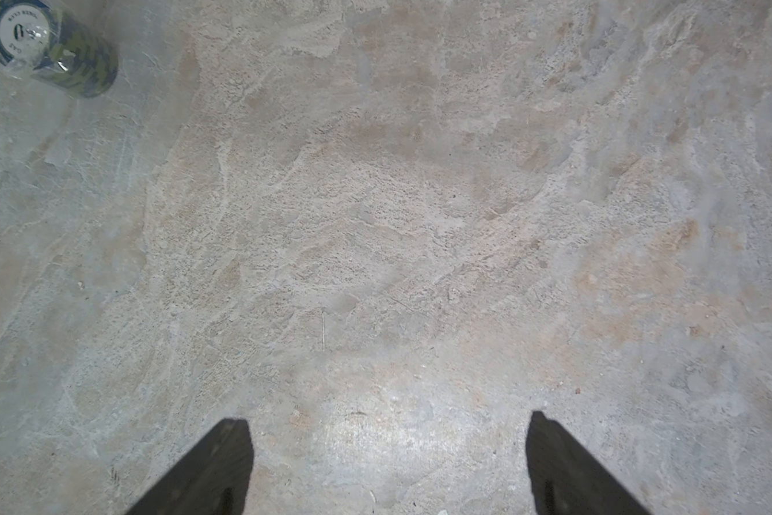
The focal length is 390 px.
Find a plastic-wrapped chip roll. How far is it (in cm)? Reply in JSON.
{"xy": [44, 46], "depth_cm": 19.9}
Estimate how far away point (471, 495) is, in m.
0.247
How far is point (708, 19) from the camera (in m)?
0.253
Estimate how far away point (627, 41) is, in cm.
25.2
